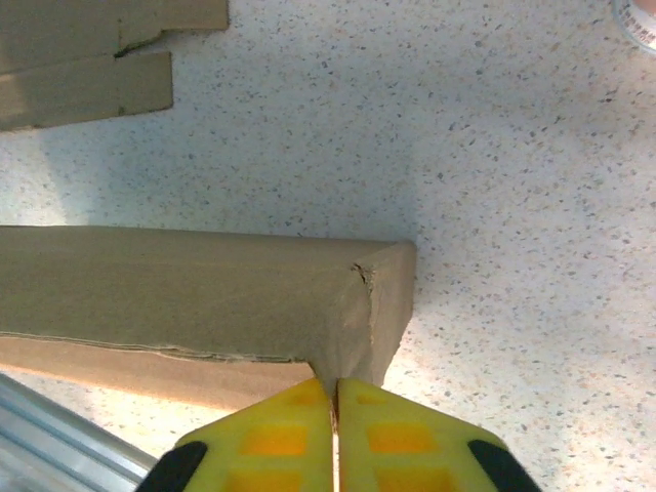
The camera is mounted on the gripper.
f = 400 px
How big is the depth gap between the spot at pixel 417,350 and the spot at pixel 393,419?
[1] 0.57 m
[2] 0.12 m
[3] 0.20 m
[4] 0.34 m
3
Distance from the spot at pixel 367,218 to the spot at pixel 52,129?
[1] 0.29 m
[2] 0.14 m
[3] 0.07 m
1
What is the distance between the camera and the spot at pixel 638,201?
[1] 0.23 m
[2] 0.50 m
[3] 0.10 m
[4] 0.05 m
1
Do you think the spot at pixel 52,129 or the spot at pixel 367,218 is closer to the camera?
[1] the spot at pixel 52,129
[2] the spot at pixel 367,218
2
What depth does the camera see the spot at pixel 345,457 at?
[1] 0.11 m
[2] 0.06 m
2
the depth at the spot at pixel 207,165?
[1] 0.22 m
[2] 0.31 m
2
